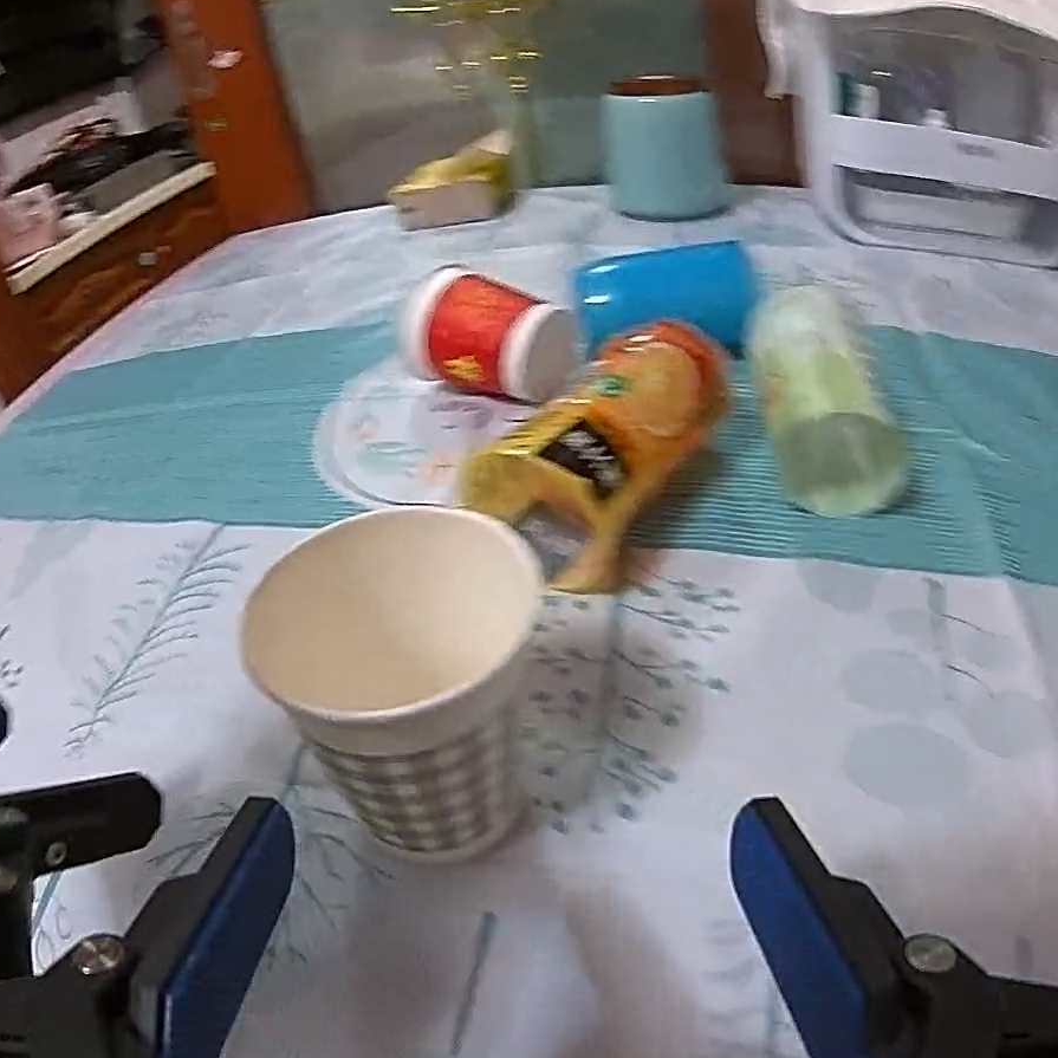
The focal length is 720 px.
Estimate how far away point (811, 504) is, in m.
0.289
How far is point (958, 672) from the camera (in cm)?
22.5
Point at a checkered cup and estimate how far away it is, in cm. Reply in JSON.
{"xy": [388, 635], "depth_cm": 19.4}
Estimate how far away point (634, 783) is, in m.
0.222
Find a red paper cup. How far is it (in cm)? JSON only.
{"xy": [473, 331], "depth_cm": 35.4}
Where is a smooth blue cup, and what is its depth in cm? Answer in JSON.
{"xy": [663, 166], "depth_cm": 54.5}
